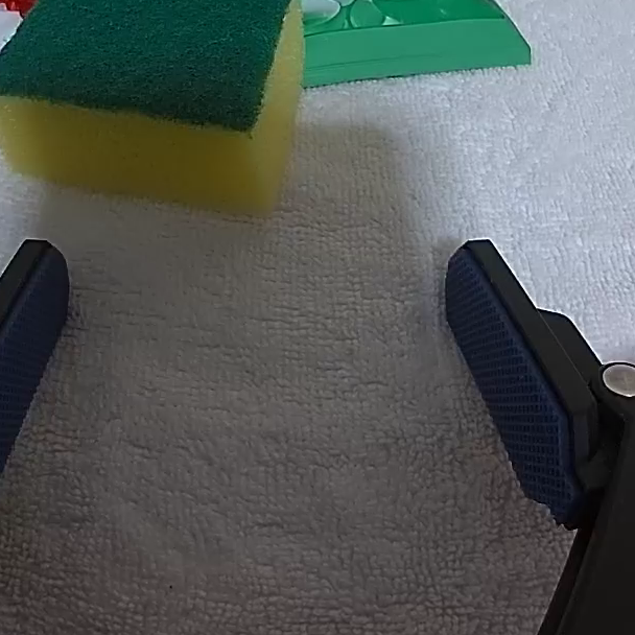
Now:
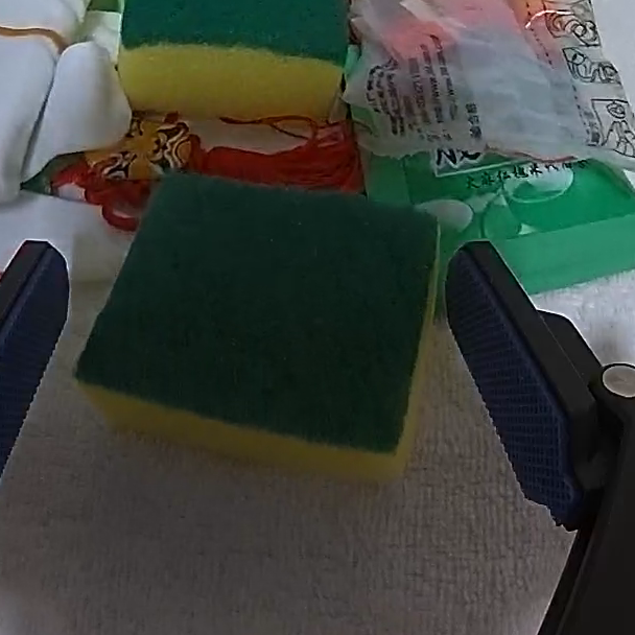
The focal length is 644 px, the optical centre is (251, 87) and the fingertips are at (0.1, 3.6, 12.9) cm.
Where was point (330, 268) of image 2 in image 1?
[200, 0]
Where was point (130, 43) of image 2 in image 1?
out of view
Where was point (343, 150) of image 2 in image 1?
out of view
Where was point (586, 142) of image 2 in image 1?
out of view
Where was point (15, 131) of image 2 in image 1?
out of view
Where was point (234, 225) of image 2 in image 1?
out of view
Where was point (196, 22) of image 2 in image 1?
out of view
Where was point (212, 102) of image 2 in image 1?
out of view
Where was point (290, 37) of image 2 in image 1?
out of view
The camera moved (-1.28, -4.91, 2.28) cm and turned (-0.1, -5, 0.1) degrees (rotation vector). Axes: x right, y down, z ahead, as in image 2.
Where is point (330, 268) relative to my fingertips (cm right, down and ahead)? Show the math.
Same point in image 1: (200, 0)
Lens distortion: small
With the camera's turn undone = (200, 0) rotated by (0.1, 5, -0.1) degrees = (256, -1)
Shift in y = -1 - 268 = -269 px
Pixels from centre = -1 - 87 = -88 px
Depth = (focal length · move down - pixels from centre · move ahead) / shift = (644 · (-4.91) - (-88) · 2.28) / (-269) = (-3162.04 - (-200.64)) / (-269) = -2961.4 / (-269) = 11.0 cm
Right of the camera = (x - centre x) · depth / focal length = (330 - 251) · 11.0 / 644 = 1.3 cm
Down from the camera = (y - centre y) · depth / focal length = (268 - 87) · 11.0 / 644 = 3.1 cm
Offset = (right, down, depth) - fingertips = (1.3, 3.1, 11.0) - (0.1, 3.6, 12.9) = (1.2, -0.5, -1.9) cm
Between the fingers? yes
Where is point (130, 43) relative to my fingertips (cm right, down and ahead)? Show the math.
Same point in image 1: out of view, so can't triangulate
Depth ≈ 14.5 cm
Right of the camera = (x - centre x) · depth / focal length = (130 - 251) · 14.5 / 644 = -2.7 cm
Down from the camera = (y - centre y) · depth / focal length = (43 - 87) · 14.5 / 644 = -1.0 cm
Offset = (right, down, depth) - fingertips = (-2.7, -1.0, 14.5) - (0.1, 3.6, 12.9) = (-2.8, -4.6, 1.6) cm
Between the fingers? no
